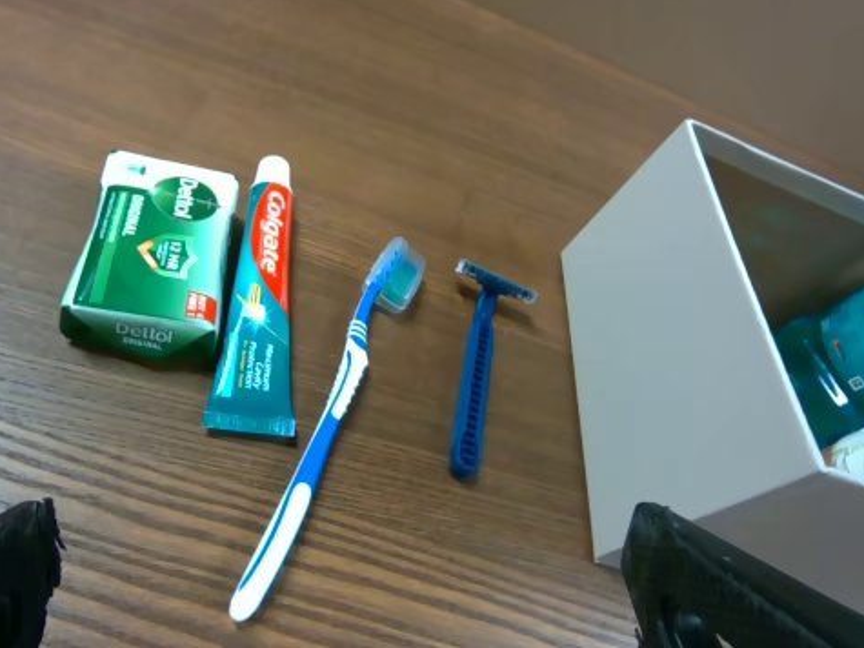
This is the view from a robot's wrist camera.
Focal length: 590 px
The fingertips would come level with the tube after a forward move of 14.9cm.
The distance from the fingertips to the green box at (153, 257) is 15.9cm.
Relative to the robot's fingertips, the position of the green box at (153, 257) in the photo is higher.
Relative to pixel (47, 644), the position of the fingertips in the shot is higher.
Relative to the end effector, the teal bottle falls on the right.
